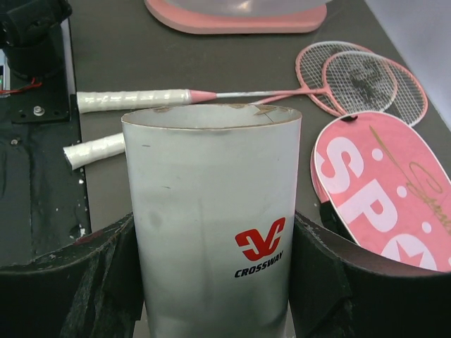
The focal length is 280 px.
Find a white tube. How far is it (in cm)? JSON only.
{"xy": [211, 176], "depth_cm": 7.7}
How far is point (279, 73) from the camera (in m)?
0.527
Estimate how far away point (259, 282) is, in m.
0.092
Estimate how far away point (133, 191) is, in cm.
9.1
